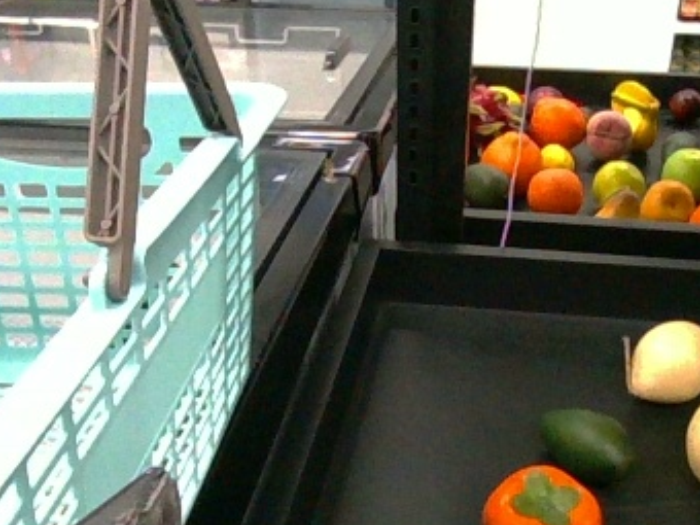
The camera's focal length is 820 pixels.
The surface at [303, 147] — depth (cm)? Roughly is fine. Format: JSON
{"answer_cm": 98}
The surface at [441, 303] — depth (cm)? Roughly is fine. Format: JSON
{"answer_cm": 94}
The shelf at [390, 427] — depth (cm)? Roughly is fine. Format: JSON
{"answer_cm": 76}
